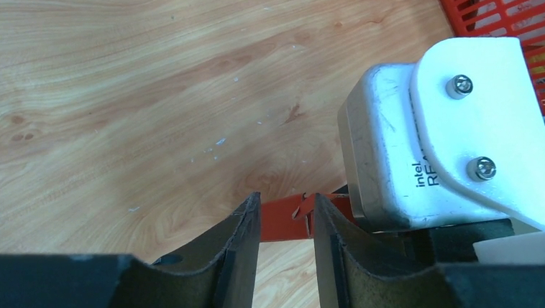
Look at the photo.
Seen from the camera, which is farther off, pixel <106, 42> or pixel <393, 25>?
Pixel <393, 25>.

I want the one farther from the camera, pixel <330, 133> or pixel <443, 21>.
Pixel <443, 21>.

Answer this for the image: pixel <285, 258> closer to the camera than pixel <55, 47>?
Nope.

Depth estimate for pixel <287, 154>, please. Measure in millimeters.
Approx. 275 mm.

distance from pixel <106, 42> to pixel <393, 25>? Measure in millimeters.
Approx. 297 mm.

